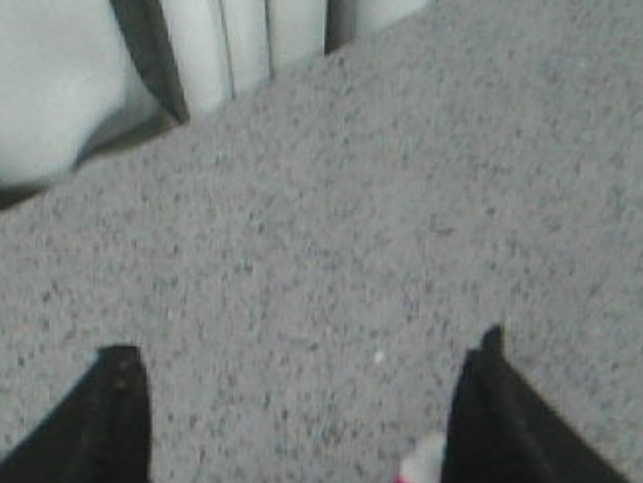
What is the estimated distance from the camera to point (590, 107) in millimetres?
398

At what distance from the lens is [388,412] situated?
28.9 cm

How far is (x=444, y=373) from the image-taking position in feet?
0.984

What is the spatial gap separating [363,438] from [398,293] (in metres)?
0.056

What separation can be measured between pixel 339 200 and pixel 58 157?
0.406ft

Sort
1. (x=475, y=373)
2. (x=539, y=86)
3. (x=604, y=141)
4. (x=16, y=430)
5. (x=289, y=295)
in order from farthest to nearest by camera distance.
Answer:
(x=539, y=86) > (x=604, y=141) > (x=289, y=295) > (x=16, y=430) > (x=475, y=373)

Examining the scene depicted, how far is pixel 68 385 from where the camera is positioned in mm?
294

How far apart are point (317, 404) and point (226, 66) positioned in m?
0.169

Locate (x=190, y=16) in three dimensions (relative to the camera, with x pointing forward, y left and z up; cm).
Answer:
(37.6, 5.1, 8.8)

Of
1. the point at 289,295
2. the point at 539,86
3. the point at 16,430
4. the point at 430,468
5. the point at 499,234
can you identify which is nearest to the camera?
the point at 430,468

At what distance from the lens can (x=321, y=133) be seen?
38.3cm

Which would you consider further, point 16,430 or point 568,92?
point 568,92

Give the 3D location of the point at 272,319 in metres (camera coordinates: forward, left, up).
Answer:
(0.314, 0.016, -0.025)

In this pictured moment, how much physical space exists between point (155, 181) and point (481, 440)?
27.5 cm

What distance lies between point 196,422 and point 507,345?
0.097 m

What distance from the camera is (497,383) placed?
0.104m

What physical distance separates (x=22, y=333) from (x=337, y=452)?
10.5 cm

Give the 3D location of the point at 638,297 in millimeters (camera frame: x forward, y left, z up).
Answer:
(322, -102, -18)

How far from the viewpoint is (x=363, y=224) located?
0.346 meters

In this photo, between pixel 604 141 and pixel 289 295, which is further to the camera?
pixel 604 141

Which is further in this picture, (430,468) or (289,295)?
(289,295)

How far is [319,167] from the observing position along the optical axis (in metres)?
0.368

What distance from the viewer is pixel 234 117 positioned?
38.9 cm
